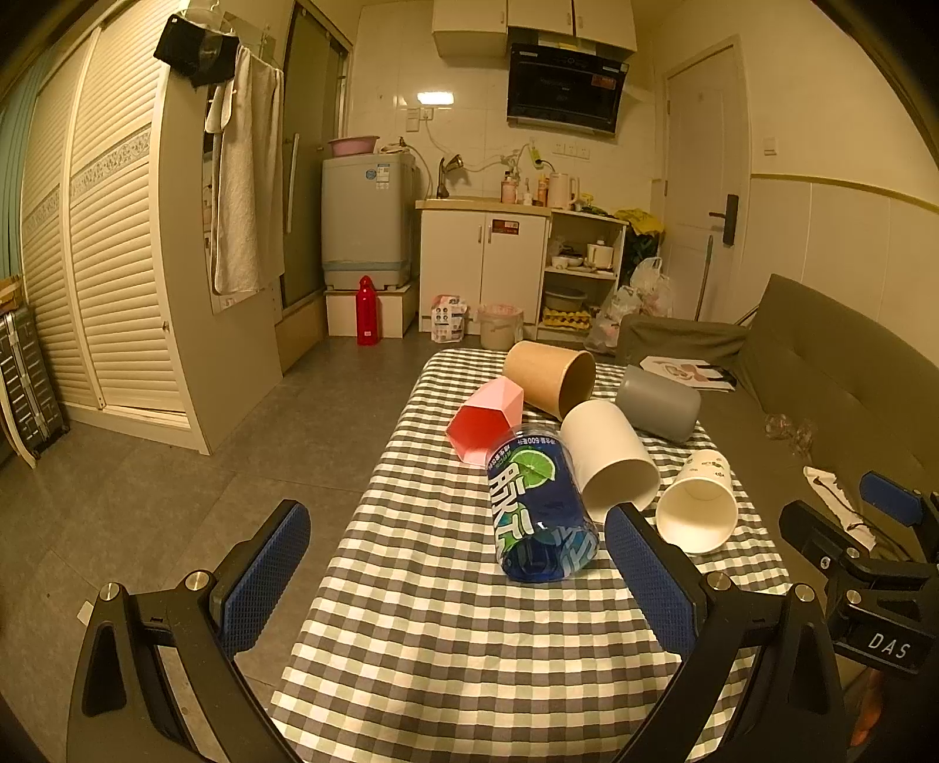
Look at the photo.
> If a sensor reports each object's distance from the lens in meters, which reading would be lower, the brown paper cup at 556,377 or the white cup at 696,512? Format: JSON
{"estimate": "the white cup"}
> Using top-left origin pixel coordinates, which of the brown paper cup at 556,377 or the white cup at 696,512 has the maximum vertical coordinate? Format: JSON
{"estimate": "the white cup"}
